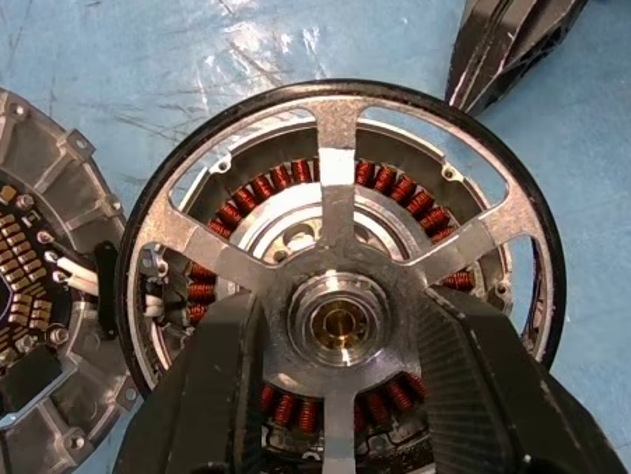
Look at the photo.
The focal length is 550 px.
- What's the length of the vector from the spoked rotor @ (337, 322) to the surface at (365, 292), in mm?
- Around 8 millimetres, point to point.
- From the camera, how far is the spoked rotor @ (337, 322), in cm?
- Roughly 10.2 centimetres.
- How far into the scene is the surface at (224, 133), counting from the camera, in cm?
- Estimated at 11.0 centimetres.
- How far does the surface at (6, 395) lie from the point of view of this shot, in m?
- Its depth is about 0.117 metres.
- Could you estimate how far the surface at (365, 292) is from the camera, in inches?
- 3.9 inches or so.
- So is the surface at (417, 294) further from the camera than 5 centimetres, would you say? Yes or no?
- yes
